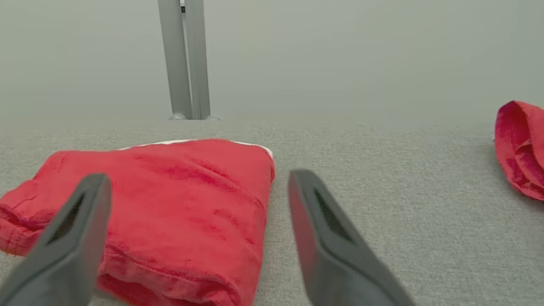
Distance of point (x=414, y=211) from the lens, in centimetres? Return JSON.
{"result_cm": 34.5}
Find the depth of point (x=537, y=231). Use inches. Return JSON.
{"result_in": 13.1}
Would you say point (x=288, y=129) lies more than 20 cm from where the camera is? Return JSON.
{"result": true}
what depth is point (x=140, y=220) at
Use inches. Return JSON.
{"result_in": 9.5}
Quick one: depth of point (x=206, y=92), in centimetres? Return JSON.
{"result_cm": 80.9}
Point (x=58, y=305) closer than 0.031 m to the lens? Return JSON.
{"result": false}
